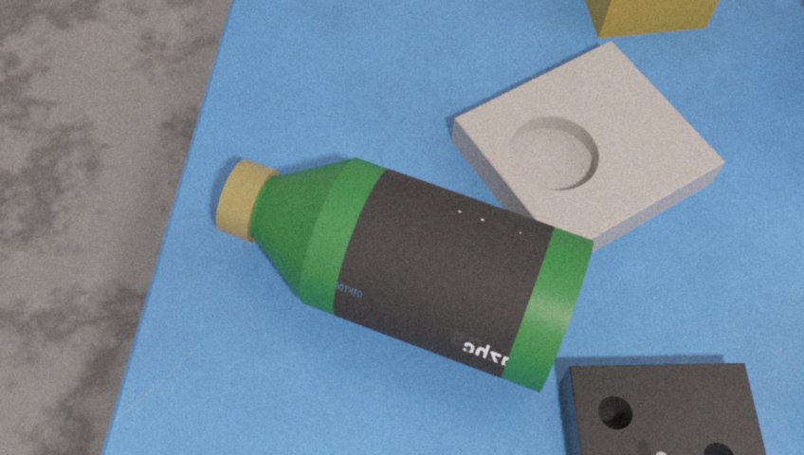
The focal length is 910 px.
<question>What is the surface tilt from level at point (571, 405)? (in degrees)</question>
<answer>88</answer>
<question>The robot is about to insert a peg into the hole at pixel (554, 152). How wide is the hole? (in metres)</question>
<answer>0.038</answer>
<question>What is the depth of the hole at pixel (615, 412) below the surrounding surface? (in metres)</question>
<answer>0.014</answer>
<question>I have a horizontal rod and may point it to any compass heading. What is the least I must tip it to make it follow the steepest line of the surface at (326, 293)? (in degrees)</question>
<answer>74</answer>
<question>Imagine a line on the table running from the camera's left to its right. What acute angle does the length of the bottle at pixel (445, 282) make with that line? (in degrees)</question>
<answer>21</answer>
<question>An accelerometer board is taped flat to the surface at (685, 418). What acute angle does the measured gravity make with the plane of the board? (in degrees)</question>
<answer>90</answer>
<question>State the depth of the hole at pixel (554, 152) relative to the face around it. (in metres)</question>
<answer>0.009</answer>
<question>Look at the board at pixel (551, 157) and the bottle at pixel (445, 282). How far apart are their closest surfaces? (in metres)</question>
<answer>0.005</answer>
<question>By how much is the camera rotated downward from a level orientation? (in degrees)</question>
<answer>60</answer>
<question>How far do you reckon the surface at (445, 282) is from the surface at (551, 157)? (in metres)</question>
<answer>0.110</answer>
